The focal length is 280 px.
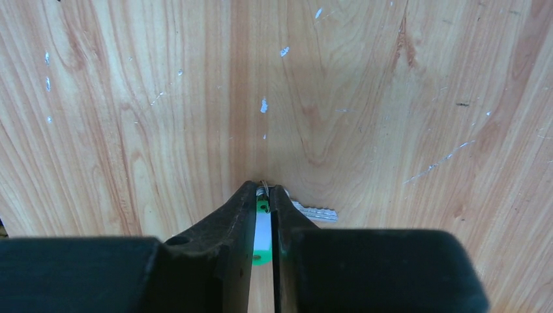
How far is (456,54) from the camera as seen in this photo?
0.437 ft

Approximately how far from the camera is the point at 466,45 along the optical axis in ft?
0.432

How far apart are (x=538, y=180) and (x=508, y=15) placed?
0.350 ft

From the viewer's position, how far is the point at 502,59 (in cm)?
13.6

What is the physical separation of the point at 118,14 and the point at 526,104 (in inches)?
8.02

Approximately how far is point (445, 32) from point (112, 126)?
0.161 meters

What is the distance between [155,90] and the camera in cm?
12.5

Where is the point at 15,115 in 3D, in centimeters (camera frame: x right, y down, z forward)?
(-11.5, -1.7, 12.4)

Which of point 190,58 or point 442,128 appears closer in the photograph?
point 190,58

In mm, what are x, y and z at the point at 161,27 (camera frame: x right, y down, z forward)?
(-47, -53, 115)

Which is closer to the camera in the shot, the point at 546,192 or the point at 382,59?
the point at 382,59

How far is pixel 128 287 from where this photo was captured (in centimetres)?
3.1

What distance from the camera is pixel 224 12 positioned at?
4.54 inches

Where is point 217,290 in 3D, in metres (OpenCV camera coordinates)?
(-0.012, 0.029, 0.060)

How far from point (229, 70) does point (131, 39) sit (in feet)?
0.137

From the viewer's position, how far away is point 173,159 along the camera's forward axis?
0.460ft

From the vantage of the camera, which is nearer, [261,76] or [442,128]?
[261,76]

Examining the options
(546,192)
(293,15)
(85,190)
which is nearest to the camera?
(293,15)

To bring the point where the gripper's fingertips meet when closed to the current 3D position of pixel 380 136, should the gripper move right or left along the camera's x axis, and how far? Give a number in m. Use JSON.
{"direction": "right", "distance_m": 0.062}

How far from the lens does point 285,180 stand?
0.500ft

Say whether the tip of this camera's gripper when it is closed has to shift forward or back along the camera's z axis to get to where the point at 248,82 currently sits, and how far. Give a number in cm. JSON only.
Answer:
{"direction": "back", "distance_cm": 2.1}

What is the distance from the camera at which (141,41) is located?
11.7cm

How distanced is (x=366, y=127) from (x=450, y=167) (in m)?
0.060

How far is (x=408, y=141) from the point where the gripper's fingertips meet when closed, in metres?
0.083

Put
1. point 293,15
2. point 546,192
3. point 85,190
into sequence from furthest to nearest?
point 546,192 → point 85,190 → point 293,15

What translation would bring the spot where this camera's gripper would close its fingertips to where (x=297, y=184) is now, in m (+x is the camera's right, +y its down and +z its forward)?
(0.019, -0.002, 0.005)

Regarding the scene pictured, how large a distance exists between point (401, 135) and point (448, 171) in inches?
1.64
